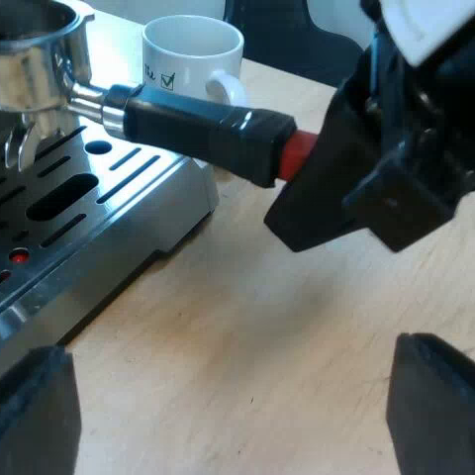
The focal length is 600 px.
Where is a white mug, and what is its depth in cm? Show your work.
Pixel: (192, 59)
Opposite edges: (142, 49), (240, 63)
Apparent span = sqrt((240 - 142)^2 + (63 - 49)^2) = 99 px
Physical span ≈ 7.6 cm
Depth = focal length * physical span / apparent span = 600 * 7.6 / 99 = 46.1 cm
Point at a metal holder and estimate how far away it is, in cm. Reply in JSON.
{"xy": [19, 59], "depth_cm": 25.8}
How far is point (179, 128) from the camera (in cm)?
25.3
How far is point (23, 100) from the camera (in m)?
0.27
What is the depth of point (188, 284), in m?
0.40
